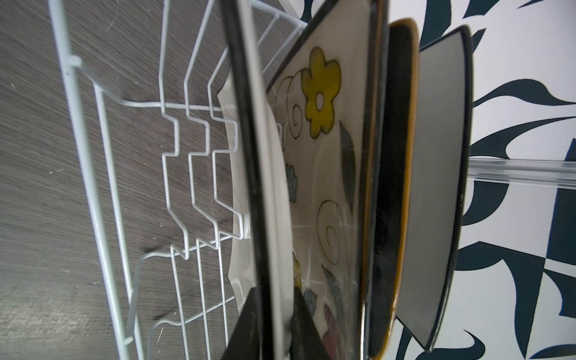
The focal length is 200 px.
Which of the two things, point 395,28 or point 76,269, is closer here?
point 395,28

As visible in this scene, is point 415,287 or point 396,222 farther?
point 415,287

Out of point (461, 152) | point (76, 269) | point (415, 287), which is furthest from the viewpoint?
point (76, 269)

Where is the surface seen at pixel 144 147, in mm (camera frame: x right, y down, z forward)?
(-134, -34, 209)

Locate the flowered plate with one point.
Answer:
[324, 156]

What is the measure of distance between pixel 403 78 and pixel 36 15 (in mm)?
264

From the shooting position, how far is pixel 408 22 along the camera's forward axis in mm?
101

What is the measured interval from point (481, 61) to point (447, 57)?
25.7 cm

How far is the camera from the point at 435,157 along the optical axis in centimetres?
14.5

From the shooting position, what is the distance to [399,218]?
11.4cm

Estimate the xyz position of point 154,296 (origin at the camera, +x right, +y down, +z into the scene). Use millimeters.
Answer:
(-139, 123, 232)

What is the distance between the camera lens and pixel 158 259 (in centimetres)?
23.0

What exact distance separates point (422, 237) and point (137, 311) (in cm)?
29.0

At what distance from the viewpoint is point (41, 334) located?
178mm

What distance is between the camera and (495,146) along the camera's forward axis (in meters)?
0.398

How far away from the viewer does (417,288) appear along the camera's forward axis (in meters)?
0.161

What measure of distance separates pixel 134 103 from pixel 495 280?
0.623 meters

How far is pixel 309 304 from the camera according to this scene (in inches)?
5.61
